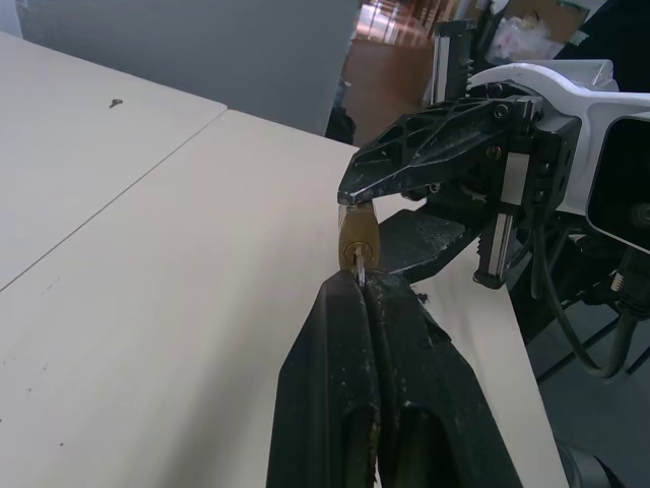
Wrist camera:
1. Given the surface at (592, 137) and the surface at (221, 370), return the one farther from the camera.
surface at (221, 370)
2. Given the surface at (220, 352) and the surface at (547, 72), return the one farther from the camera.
surface at (220, 352)
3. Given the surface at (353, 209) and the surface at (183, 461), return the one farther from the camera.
surface at (183, 461)
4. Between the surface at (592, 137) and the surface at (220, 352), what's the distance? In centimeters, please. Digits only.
22.5
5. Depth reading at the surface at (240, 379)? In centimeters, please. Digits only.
24.1
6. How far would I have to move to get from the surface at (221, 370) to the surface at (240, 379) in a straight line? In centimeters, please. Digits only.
1.3
